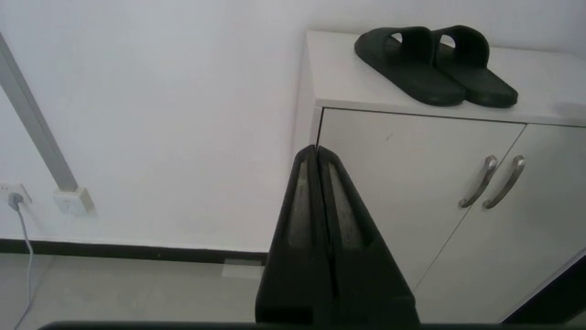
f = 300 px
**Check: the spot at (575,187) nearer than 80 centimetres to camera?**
yes

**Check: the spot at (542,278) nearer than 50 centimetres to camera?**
no

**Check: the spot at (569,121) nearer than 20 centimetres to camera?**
no

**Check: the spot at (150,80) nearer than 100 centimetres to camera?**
yes

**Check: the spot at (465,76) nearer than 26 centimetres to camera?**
no

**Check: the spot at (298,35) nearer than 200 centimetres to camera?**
yes

